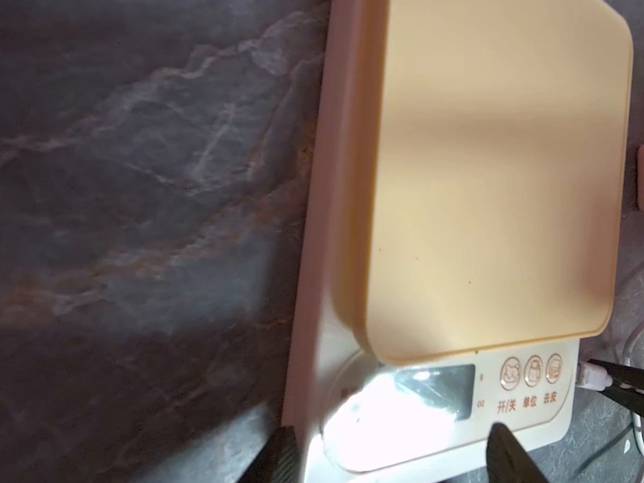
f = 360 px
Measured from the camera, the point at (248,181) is 4.3 inches away.
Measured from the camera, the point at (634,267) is 8.2 inches away.
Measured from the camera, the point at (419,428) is 4.6 inches away.
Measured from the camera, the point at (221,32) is 4.2 inches away.
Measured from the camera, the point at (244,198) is 4.3 inches away.
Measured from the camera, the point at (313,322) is 4.1 inches away.
